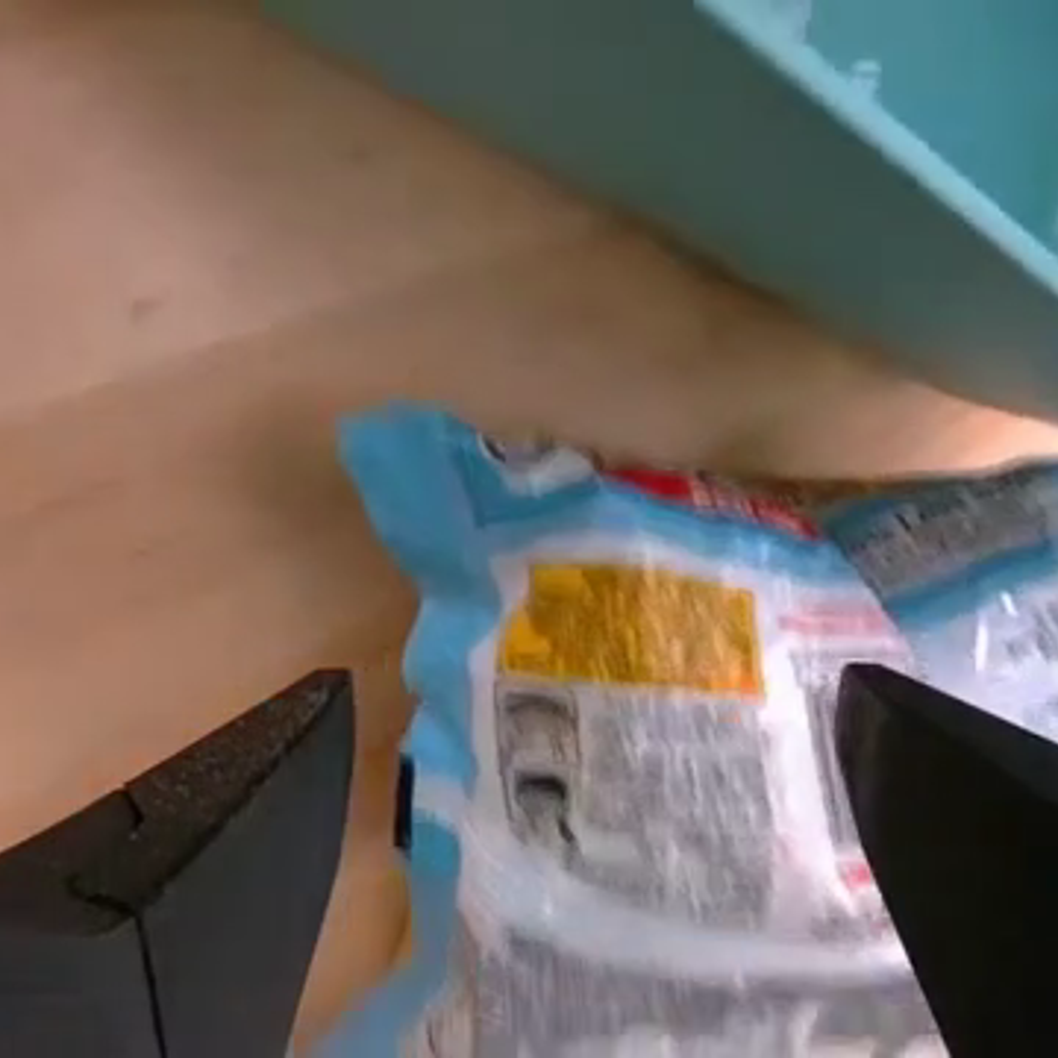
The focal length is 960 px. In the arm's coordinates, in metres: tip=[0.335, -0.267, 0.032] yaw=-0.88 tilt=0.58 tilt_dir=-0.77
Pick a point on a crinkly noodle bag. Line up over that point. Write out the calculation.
Crinkly noodle bag: pixel (745, 733)
Where the gripper would land: (554, 675)
Offset right in the image ~ 0.021 m
Offset up in the image ~ -0.009 m
Image right, in the arm's axes = (cos(yaw), sin(yaw)) = (cos(-0.88), sin(-0.88)) = (0.637, -0.771)
Image up, in the arm's axes = (-sin(yaw), cos(yaw)) = (0.771, 0.637)
Move = offset right * image right + offset up * image up = 0.021 * (0.637, -0.771) + (-0.009) * (0.771, 0.637) = (0.006, -0.022) m
Goal = tip + move = (0.335, -0.267) + (0.006, -0.022) = (0.341, -0.289) m
Distance to move = sqrt(0.006**2 + (-0.022)**2) = 0.023 m
Lined up already (within 0.02 m)? 0.023 >= 0.02, so no
